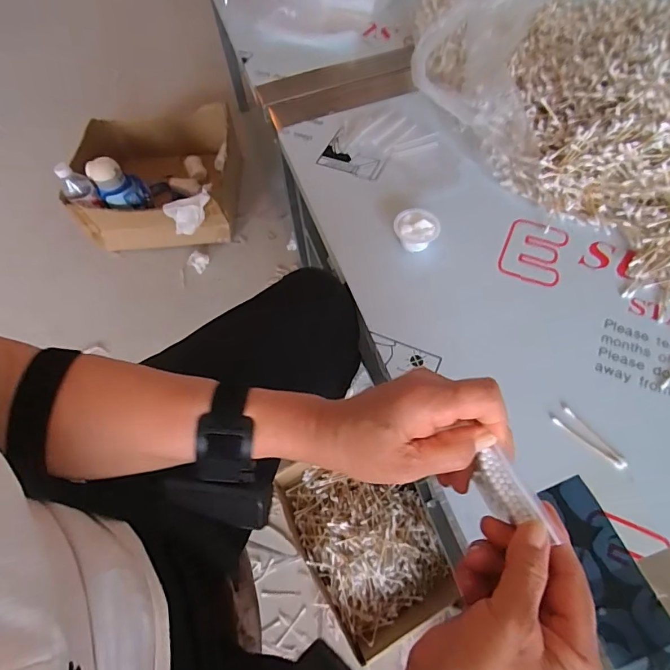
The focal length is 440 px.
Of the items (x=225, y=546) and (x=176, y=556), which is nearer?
(x=176, y=556)

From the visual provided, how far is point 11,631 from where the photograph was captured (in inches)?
6.09

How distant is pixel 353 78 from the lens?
744mm

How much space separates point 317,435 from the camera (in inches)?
10.76

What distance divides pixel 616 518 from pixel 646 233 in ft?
1.08

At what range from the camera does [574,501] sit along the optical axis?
40.1cm

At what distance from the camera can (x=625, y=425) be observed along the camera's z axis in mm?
430

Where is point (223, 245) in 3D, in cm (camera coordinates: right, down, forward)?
(-28.9, -23.4, 114.9)

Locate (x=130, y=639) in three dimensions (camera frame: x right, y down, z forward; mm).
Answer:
(-109, 163, 237)

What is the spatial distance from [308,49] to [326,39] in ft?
0.15

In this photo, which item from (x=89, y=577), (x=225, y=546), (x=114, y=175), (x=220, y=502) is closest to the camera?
(x=89, y=577)

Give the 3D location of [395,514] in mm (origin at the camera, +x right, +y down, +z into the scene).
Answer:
(106, 316, 781)

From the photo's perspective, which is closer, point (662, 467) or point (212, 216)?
point (662, 467)

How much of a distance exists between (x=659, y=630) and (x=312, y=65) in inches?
33.34

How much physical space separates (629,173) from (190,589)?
623 millimetres

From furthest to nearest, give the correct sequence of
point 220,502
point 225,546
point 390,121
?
1. point 390,121
2. point 225,546
3. point 220,502

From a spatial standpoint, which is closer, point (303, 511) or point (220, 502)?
point (220, 502)

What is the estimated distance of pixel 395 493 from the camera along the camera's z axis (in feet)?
2.64

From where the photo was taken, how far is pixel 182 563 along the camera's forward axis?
323mm

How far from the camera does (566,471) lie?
414mm

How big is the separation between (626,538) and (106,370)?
1.430 feet

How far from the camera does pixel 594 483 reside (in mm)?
406

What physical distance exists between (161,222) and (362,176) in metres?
0.71
